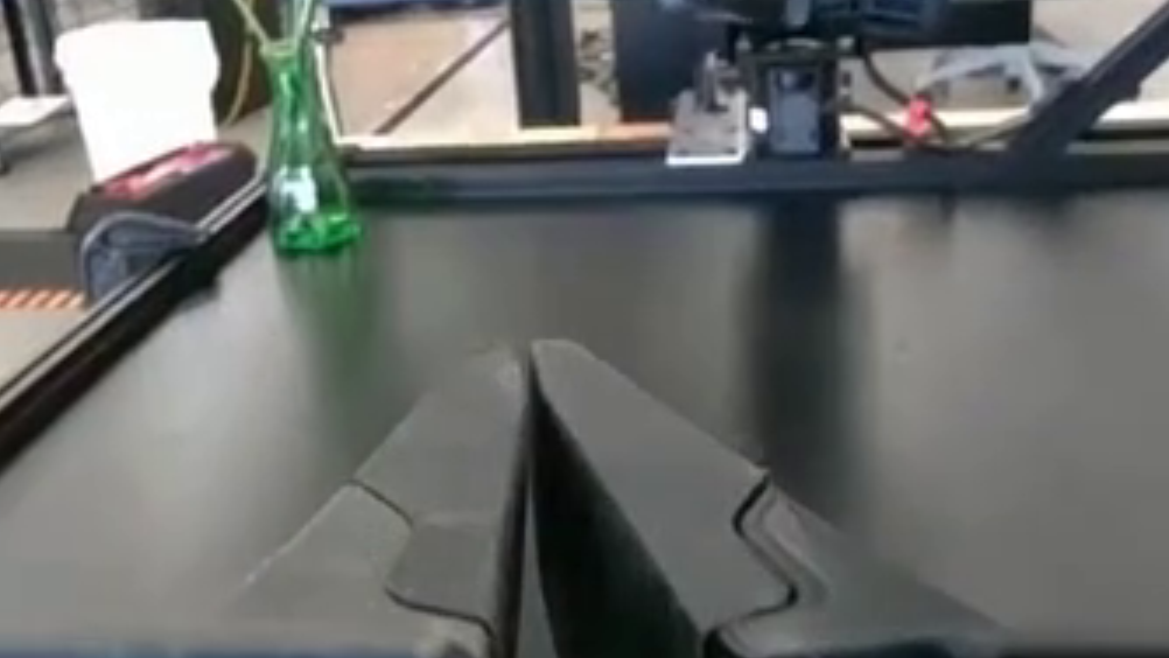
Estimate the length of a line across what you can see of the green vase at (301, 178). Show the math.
Physical size ≈ 13.5 cm
Endpoints: (266, 47), (322, 253)
Apparent size = √((322 − 266)² + (253 − 47)²) = 213 px
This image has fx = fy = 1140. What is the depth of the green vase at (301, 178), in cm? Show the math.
Distance from the camera = focal length × physical size / apparent size = 1140 × 13.5 / 213 = 72.3 cm
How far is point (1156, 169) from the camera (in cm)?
66.5
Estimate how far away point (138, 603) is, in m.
0.407
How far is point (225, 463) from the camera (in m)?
0.493
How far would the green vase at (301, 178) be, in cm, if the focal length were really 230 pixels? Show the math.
Distance from the camera = focal length × physical size / apparent size = 230 × 13.5 / 213 = 14.6 cm
